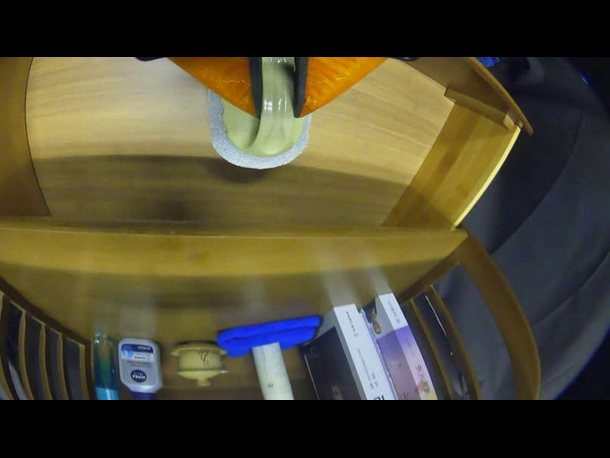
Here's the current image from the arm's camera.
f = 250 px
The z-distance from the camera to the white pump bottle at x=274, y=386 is 27.0 centimetres.
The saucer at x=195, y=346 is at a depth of 28.0 centimetres.
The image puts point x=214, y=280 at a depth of 17.5 centimetres.
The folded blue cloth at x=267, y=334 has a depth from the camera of 27.8 centimetres.
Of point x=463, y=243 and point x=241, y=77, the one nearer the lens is point x=241, y=77.
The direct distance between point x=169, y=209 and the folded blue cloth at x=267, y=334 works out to 20.4 centimetres.
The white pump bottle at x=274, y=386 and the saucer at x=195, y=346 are 12.5 centimetres apart.
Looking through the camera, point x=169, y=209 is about 22.8 centimetres away.
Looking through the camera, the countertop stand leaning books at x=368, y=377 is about 23.7 centimetres away.
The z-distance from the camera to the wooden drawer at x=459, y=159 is 24.7 centimetres.
